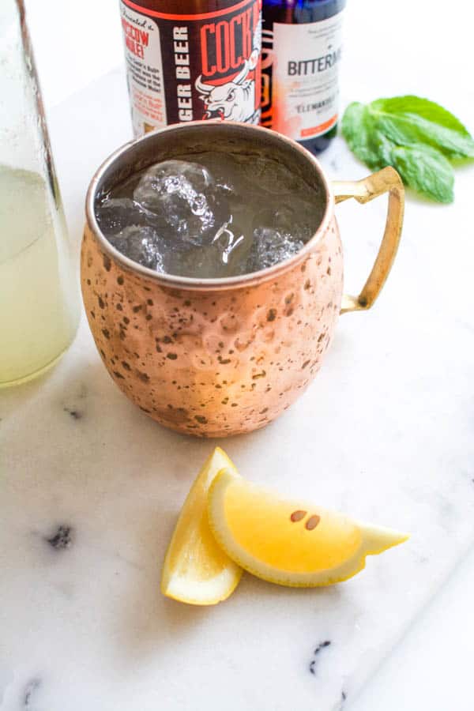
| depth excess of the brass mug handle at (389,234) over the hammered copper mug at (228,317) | 6.6 cm |
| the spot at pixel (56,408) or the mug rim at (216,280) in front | the mug rim at (216,280) |
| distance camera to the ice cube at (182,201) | 47.8 cm |
